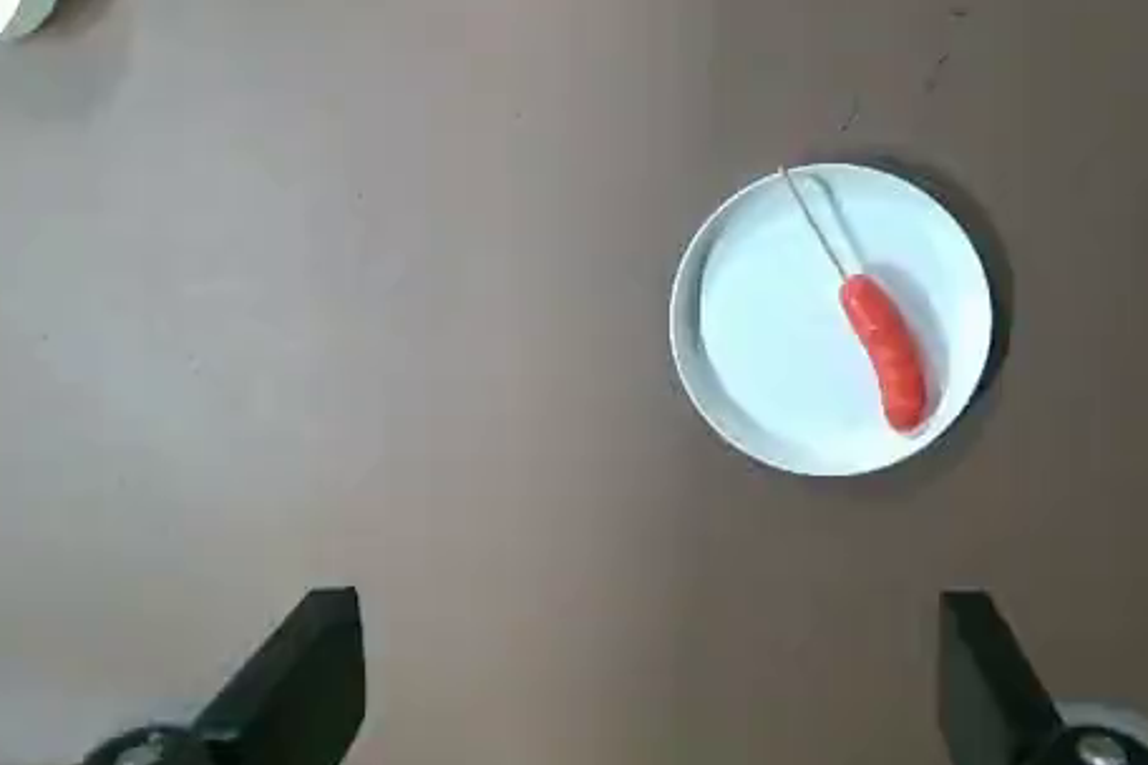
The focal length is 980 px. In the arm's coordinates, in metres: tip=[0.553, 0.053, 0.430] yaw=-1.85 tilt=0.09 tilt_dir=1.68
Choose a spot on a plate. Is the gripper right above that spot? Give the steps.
Plate: pixel (759, 383)
Spot straight below the gripper: (757, 245)
Gap right in the picture: about 0.000 m
Gap up in the picture: about -0.083 m
Picture right, in the arm's axes = (cos(yaw), sin(yaw)) = (cos(-1.85), sin(-1.85)) = (-0.276, -0.961)
Picture up, in the arm's axes = (-sin(yaw), cos(yaw)) = (0.961, -0.276)
Move = gap right * picture right + gap up * picture up = 0.000 * (-0.276, -0.961) + (-0.083) * (0.961, -0.276) = (-0.080, 0.023) m
Goal = tip + move = (0.553, 0.053) + (-0.080, 0.023) = (0.473, 0.076) m
Distance to move = sqrt((-0.080)^2 + 0.023^2) = 0.083 m
Lined up (within 0.02 m)? 0.083 >= 0.02, so no
